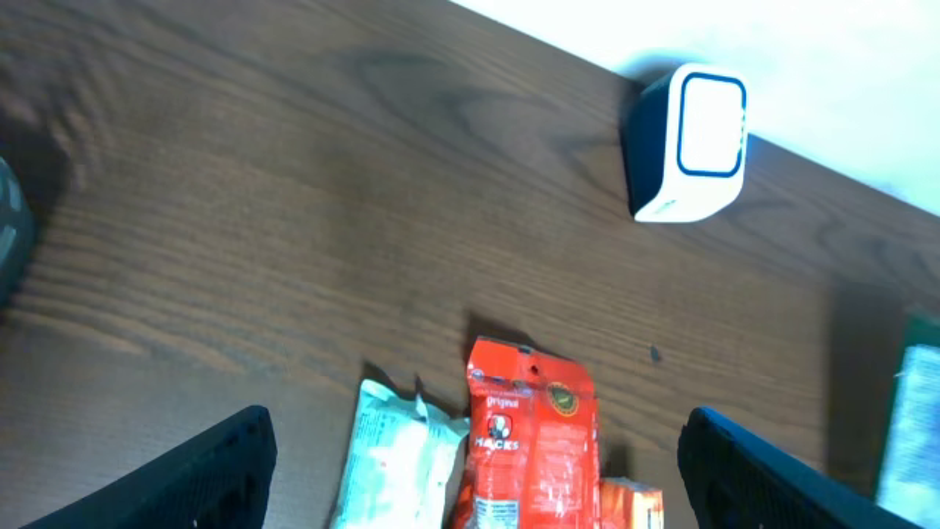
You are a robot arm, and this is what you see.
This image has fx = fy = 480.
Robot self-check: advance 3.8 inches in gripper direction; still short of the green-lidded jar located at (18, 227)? Yes
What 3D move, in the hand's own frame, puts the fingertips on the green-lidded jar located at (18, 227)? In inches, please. In the gripper's own frame, the offset from the fingertips to the green-lidded jar located at (18, 227) is 10.5 inches to the left, 1.2 inches down and 7.3 inches forward.
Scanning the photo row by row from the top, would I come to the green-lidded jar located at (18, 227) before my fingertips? Yes.
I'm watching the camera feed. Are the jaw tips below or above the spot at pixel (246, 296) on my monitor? The jaw tips appear below the spot at pixel (246, 296) in the camera image.
